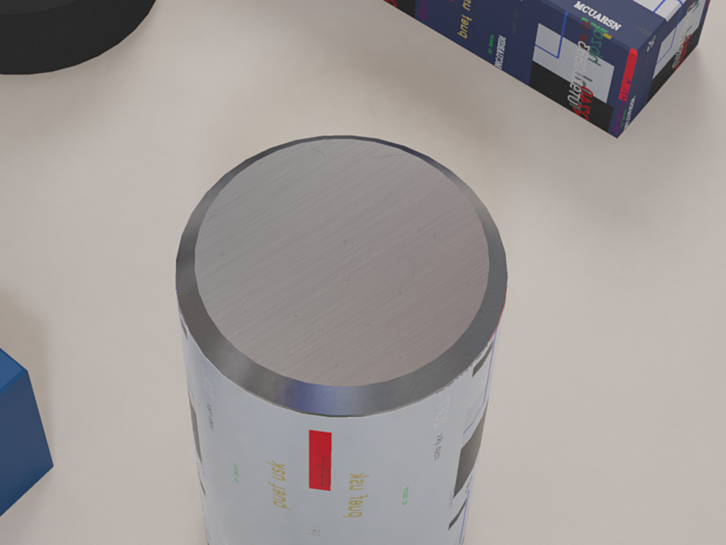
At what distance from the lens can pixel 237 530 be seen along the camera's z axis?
0.40m

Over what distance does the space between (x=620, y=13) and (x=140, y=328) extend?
159 mm

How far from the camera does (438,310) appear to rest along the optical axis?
343 mm

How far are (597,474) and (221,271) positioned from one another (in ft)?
0.50

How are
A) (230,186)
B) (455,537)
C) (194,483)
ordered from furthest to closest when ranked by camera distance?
1. (194,483)
2. (455,537)
3. (230,186)

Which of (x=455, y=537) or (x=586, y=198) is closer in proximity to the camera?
(x=455, y=537)

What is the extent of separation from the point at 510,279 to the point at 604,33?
7.3 cm

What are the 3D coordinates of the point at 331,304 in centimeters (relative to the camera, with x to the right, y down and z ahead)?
(-0.6, 0.6, 34.3)

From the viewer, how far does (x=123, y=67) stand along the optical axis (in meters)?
0.53

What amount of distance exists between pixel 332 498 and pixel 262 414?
0.03 metres

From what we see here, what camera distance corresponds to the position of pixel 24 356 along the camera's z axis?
0.47m

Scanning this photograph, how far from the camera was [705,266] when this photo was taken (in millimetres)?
496

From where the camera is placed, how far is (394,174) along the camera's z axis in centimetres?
36.0

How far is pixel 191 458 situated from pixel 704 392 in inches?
5.41

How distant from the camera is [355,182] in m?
0.36

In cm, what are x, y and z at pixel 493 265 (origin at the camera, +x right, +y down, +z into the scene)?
(2.6, -0.1, 35.0)

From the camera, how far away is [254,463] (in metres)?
0.36

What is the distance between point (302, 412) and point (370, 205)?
0.05m

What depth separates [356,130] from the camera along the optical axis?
51.9 cm

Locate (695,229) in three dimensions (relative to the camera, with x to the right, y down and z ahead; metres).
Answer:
(0.094, -0.012, 0.503)

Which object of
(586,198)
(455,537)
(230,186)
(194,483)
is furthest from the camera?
(586,198)

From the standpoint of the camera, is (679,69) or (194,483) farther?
(679,69)

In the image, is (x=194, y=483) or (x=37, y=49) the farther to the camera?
(x=37, y=49)
